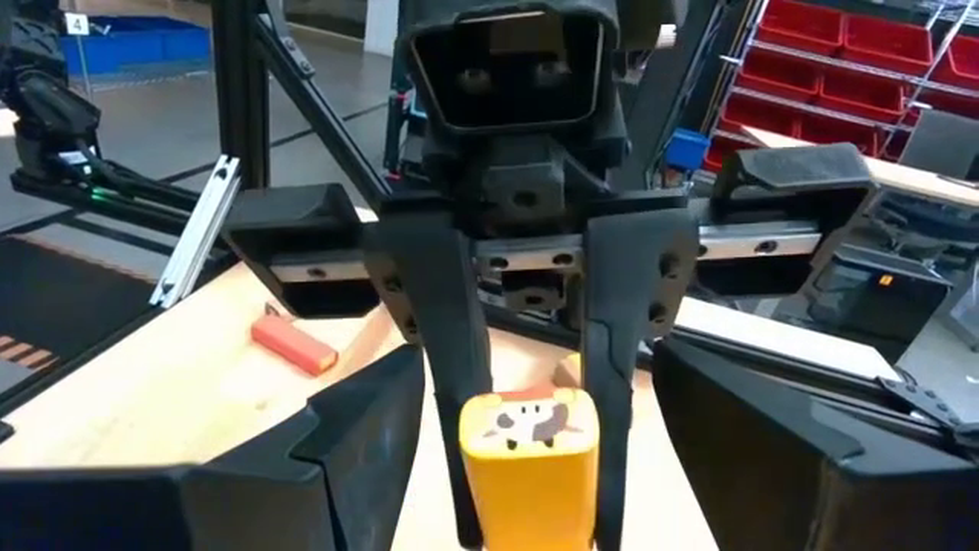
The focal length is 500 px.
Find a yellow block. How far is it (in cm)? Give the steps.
Location: (528, 429)
Endpoints: (465, 468), (597, 468)
Size in pixels = 597 - 465 = 132 px
Actual size ≈ 2.3 cm
Distance from the camera = focal length · actual size / size in pixels = 500 · 2.3 / 132 = 8.7 cm
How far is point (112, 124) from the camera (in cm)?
285.3
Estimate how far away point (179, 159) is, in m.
2.671
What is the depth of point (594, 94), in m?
0.133
